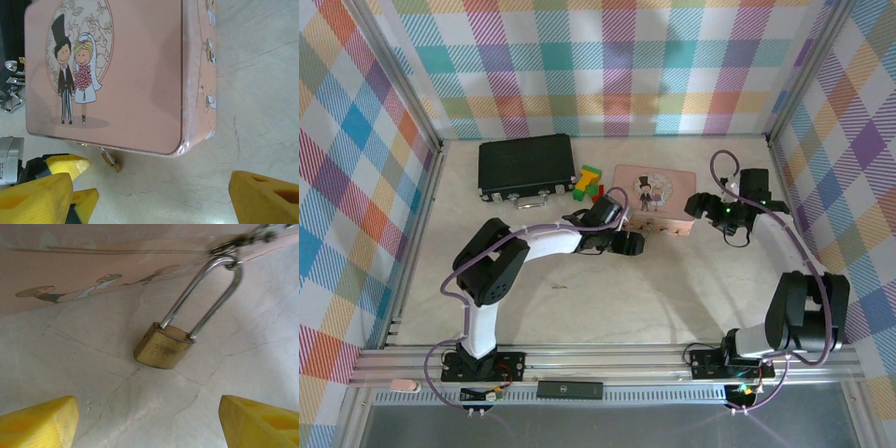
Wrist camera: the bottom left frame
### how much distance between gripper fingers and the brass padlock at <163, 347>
About 1.3 in

